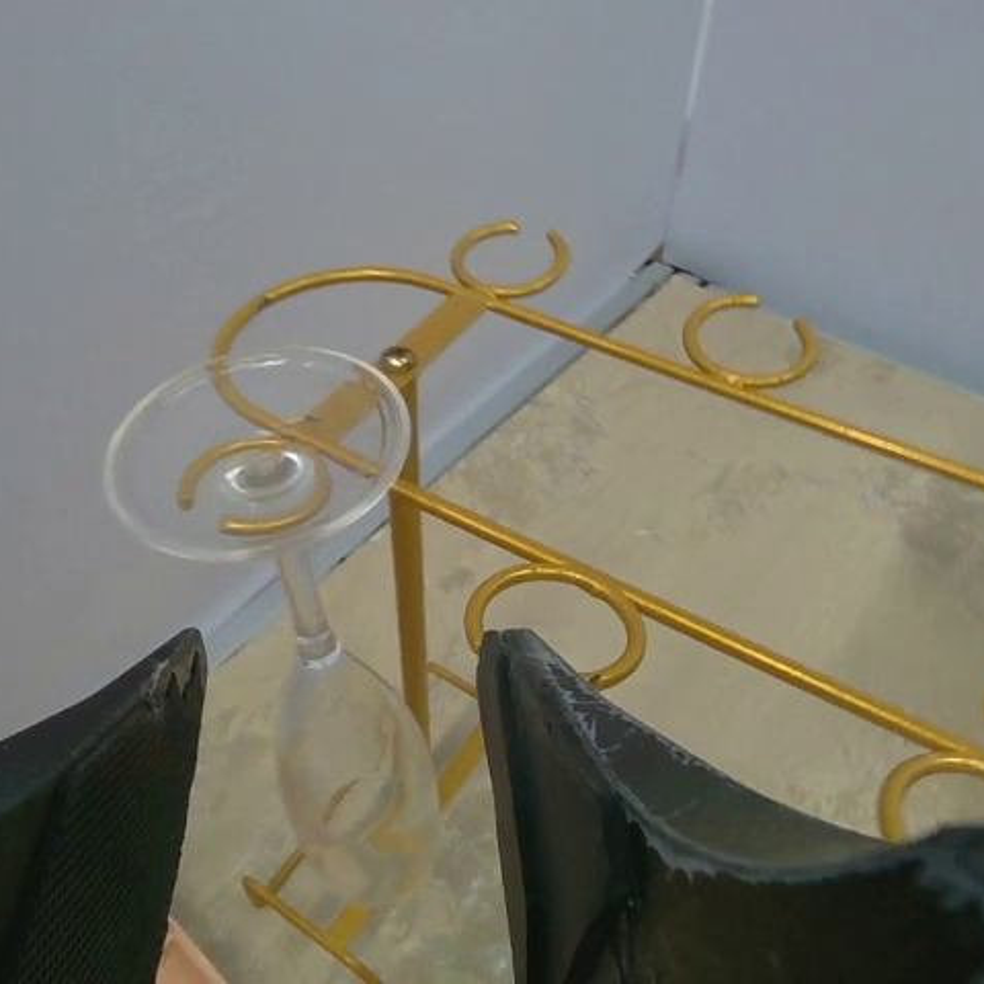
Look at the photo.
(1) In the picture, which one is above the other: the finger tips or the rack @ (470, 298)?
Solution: The rack @ (470, 298).
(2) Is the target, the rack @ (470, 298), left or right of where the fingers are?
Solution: Right.
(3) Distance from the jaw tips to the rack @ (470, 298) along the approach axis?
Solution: About 134mm.
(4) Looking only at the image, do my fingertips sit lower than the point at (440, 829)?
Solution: No.
